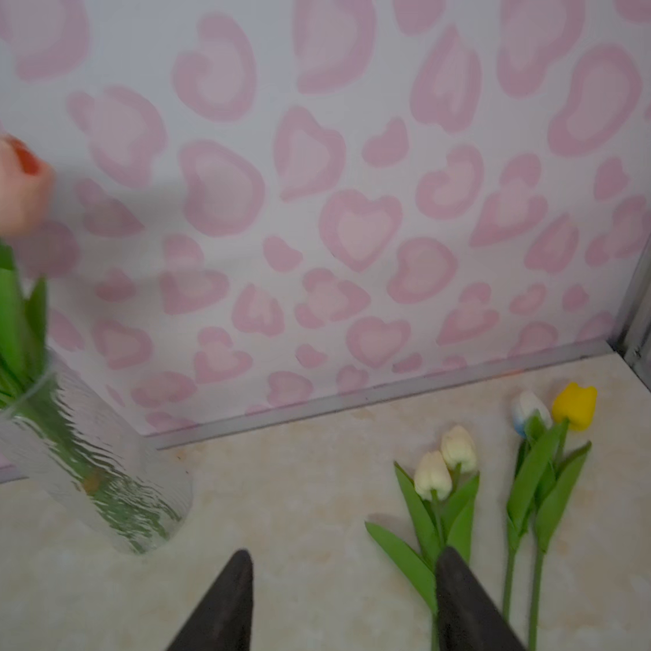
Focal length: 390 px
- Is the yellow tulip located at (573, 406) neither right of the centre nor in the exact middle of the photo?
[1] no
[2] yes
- 1
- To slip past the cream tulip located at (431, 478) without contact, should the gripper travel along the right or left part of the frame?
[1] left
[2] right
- 1
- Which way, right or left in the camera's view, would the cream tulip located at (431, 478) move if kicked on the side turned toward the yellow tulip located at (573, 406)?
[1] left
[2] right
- 1
